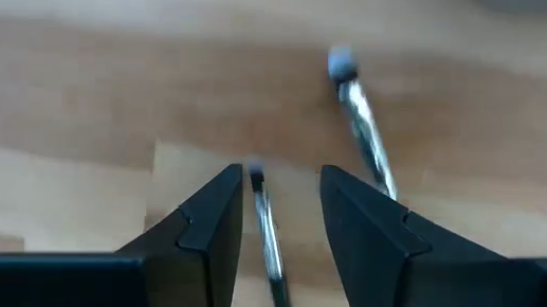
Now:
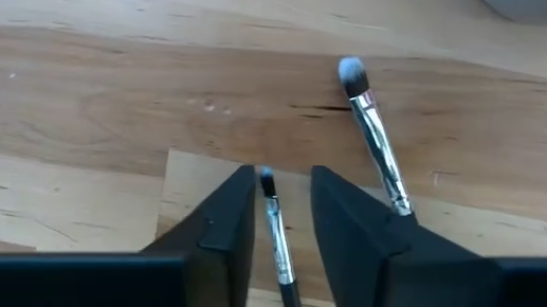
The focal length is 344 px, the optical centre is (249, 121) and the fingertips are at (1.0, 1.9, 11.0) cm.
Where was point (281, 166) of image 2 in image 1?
[270, 160]
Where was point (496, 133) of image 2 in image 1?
[490, 125]
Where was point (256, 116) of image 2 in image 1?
[245, 108]
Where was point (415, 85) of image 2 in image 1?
[406, 75]
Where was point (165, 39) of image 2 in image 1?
[150, 27]
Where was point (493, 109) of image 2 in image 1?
[487, 100]
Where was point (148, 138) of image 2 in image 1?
[134, 129]
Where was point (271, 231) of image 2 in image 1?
[260, 226]
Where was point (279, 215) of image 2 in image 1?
[268, 210]
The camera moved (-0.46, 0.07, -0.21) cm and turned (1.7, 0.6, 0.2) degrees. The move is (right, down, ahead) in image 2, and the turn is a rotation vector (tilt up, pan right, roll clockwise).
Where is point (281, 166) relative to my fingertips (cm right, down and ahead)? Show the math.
Same point in image 1: (270, 160)
Lens distortion: small
Corrected for the turn = (270, 160) rotated by (-1.7, -0.6, -0.2) degrees = (267, 170)
Parallax in x = 267 - 281 = -14 px
Pixels from centre = 267 - 249 = 18 px
Depth = (focal length * move right - pixels from centre * move ahead) / parallax = (344 * (-0.46) - 18 * (-0.21)) / (-14) = (-158.24 - (-3.78)) / (-14) = -154.46 / (-14) = 11.0 cm
Right of the camera = (x - centre x) * depth / focal length = (281 - 249) * 11.0 / 344 = 1.0 cm
Down from the camera = (y - centre y) * depth / focal length = (166 - 121) * 11.0 / 344 = 1.4 cm
Offset = (right, down, depth) - fingertips = (1.0, 1.4, 11.0) - (1.0, 1.9, 11.0) = (0.0, -0.5, 0.0) cm
Between the fingers? yes
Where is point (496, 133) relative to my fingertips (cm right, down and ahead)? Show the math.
Same point in image 1: (490, 125)
Lens distortion: small
Corrected for the turn = (490, 125) rotated by (-1.7, -0.6, -0.2) degrees = (485, 134)
Parallax in x = 485 - 496 = -11 px
Pixels from centre = 485 - 249 = 236 px
Depth = (focal length * move right - pixels from centre * move ahead) / parallax = (344 * (-0.46) - 236 * (-0.21)) / (-11) = (-158.24 - (-49.56)) / (-11) = -108.68 / (-11) = 9.9 cm
Right of the camera ~ 7.3 cm
Down from the camera ~ 0.4 cm
Offset = (right, down, depth) - fingertips = (7.3, 0.4, 9.9) - (1.0, 1.9, 11.0) = (6.3, -1.5, -1.1) cm
Between the fingers? no
